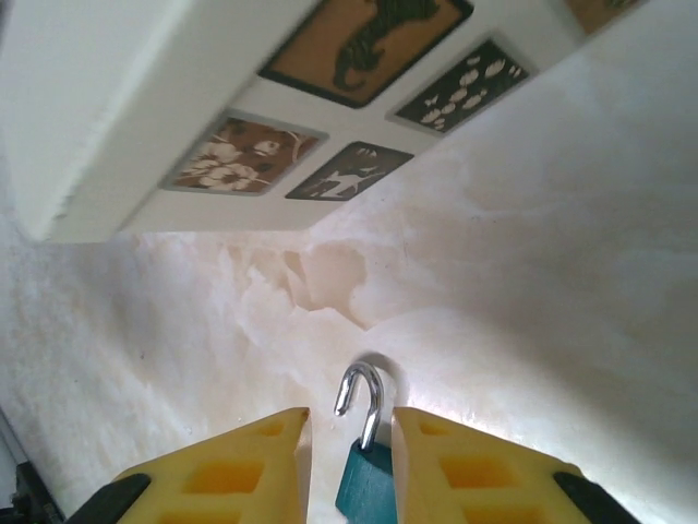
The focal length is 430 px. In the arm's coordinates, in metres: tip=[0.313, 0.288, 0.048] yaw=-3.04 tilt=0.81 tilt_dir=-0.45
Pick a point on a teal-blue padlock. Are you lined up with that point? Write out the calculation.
Teal-blue padlock: at (364, 501)
Spot straight below the gripper: (444, 382)
Offset right in the picture ≈ -0.020 m
Offset up in the picture ≈ -0.039 m
Picture right, in the arm's axes = (cos(yaw), sin(yaw)) = (cos(-3.04), sin(-3.04)) = (-0.995, -0.101)
Picture up, in the arm's axes = (-sin(yaw), cos(yaw)) = (0.101, -0.995)
Move = offset right * picture right + offset up * picture up = -0.020 * (-0.995, -0.101) + (-0.039) * (0.101, -0.995) = (0.016, 0.041) m
New position = tip + move = (0.313, 0.288) + (0.016, 0.041) = (0.329, 0.329) m
Distance to move = sqrt(0.016^2 + 0.041^2) = 0.044 m
Lined up (within 0.02 m)? 0.044 >= 0.02, so no
